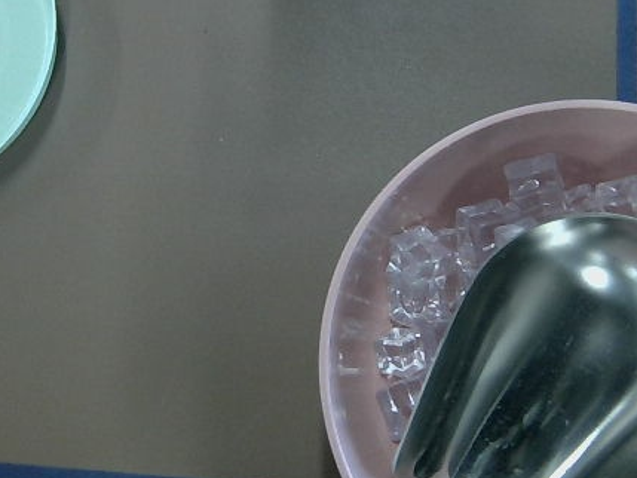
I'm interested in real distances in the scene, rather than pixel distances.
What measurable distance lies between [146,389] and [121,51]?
0.613 feet

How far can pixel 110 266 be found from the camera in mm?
370

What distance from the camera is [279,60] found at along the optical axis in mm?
372

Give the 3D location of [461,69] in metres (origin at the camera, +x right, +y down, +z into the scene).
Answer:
(0.076, -0.091, 0.364)

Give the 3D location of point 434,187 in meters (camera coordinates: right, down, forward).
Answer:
(0.049, -0.022, 0.293)

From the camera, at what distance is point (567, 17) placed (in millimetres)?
362

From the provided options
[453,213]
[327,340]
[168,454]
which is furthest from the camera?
[168,454]

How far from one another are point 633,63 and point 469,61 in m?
0.084

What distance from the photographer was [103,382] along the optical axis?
364mm

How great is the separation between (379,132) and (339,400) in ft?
0.505

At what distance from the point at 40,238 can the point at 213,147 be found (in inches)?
4.20

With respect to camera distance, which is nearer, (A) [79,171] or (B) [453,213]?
(B) [453,213]

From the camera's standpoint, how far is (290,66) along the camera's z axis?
372 millimetres

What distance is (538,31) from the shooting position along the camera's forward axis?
36.2 centimetres

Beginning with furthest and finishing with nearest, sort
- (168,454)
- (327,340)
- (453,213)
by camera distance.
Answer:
(168,454) > (453,213) > (327,340)

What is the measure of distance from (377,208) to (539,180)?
0.290ft

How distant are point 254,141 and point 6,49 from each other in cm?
15.5

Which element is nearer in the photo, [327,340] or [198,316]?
[327,340]

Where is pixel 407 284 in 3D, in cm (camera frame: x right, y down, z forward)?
(4.1, 2.1, 31.8)

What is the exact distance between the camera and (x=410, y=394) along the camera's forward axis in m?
0.315

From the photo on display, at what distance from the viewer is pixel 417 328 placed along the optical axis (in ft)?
1.049

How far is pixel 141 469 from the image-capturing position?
1.177ft
